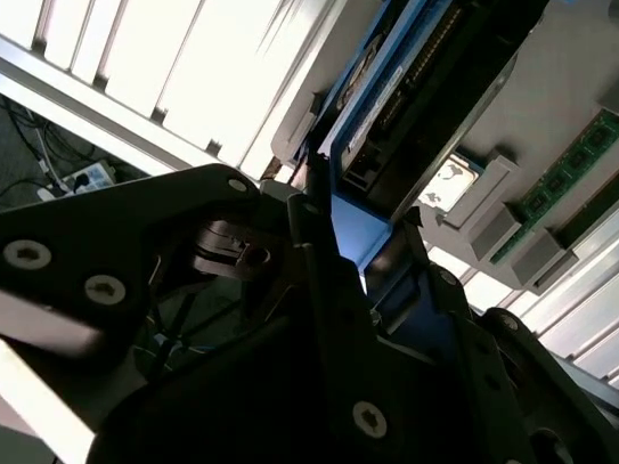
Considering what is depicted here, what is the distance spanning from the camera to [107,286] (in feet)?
0.229

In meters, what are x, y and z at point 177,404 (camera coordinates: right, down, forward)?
(-0.018, 0.024, 0.062)

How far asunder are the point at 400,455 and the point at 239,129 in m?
0.246

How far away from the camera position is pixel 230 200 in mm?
105

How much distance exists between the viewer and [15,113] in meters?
1.149

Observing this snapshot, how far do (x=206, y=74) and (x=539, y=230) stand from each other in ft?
0.766

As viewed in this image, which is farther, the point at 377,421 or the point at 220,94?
the point at 220,94

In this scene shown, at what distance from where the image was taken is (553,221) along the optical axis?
0.960ft

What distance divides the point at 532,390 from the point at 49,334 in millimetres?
99

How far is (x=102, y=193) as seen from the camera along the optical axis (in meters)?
0.087

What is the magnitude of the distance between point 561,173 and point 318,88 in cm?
15.0

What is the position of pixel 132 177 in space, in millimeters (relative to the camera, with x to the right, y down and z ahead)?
(-482, -149, 1223)

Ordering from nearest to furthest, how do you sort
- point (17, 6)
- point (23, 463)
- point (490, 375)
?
point (490, 375) → point (17, 6) → point (23, 463)

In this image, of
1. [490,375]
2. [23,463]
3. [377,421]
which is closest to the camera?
[377,421]

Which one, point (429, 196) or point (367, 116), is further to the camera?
point (429, 196)

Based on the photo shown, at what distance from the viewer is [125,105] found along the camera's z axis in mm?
284

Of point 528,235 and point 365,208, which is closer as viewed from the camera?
point 365,208

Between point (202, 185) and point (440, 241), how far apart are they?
0.755 ft

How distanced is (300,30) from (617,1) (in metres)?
0.168

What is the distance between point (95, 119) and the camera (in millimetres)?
290

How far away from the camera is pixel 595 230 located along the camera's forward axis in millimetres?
301

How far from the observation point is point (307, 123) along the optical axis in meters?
0.266

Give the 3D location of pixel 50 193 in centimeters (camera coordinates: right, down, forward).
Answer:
(-71.7, -10.7, 123.7)
